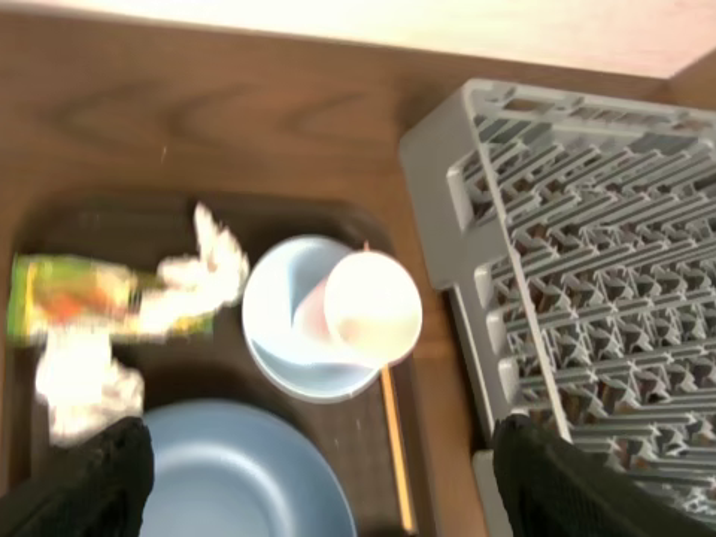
Does the white tissue at (88, 388) appear on the left or right relative to the tool tip? Answer in a sentence.
I'm going with left.
Is the white tissue at (88, 388) still farther away than 300 mm along the line the tool tip is pointing? Return a boolean.
False
